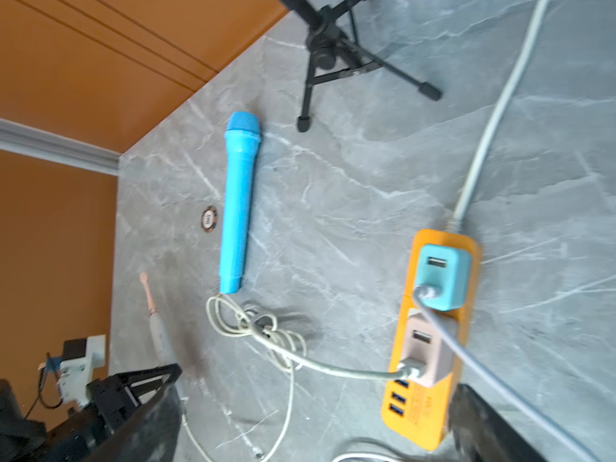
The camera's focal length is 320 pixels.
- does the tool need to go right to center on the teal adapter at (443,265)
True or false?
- true
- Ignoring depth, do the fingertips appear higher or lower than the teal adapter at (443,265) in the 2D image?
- lower
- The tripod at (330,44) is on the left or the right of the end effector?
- right
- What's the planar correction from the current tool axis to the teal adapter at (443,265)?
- right: 0.085 meters, down: 0.034 meters
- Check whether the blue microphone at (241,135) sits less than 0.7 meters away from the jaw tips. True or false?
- true
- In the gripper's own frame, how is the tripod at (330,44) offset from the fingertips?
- right: 0.011 meters, up: 0.092 meters, forward: 0.271 meters
